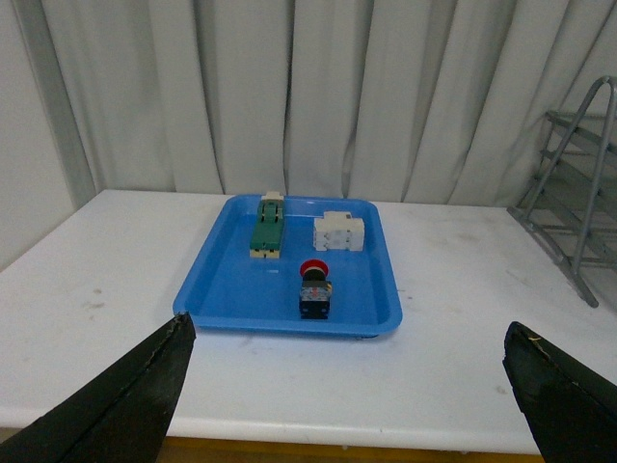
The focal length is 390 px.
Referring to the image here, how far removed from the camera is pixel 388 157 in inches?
26.94

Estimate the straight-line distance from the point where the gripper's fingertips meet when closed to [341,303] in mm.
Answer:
397

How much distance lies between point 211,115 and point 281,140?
4.99 inches

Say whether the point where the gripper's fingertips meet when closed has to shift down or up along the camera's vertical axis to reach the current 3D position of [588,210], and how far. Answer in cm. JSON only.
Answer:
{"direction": "up", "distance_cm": 5.7}

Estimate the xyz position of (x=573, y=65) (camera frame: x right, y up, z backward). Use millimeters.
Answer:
(407, 265, -586)

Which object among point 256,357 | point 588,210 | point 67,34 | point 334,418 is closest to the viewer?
point 334,418

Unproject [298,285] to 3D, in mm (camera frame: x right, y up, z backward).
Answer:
(-13, -66, -521)

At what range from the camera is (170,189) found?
0.736m

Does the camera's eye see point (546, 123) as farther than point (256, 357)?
Yes

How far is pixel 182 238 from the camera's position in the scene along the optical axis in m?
0.615

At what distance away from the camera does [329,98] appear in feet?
2.040

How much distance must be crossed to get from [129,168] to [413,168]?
52.3cm

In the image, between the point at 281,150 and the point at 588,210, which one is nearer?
the point at 588,210

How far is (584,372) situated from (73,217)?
2.455 feet

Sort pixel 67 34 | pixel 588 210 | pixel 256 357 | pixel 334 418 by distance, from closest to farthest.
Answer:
1. pixel 334 418
2. pixel 256 357
3. pixel 588 210
4. pixel 67 34

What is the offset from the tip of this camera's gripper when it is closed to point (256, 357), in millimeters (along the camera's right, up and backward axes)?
(-64, -109, -315)

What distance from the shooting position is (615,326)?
471 millimetres

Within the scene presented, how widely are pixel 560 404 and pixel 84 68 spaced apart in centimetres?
73.9

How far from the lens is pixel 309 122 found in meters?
0.645

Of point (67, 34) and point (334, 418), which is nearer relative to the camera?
point (334, 418)

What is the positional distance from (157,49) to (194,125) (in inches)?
4.93

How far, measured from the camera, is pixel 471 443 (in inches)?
13.48

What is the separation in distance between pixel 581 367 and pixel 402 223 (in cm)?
60.3

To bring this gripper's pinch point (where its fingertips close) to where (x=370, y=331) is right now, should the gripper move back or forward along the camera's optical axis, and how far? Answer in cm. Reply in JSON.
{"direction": "forward", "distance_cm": 31.0}

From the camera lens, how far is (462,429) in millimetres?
349

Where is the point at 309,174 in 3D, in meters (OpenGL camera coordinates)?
(0.003, 0.115, -0.701)

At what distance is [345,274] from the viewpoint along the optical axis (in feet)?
1.785
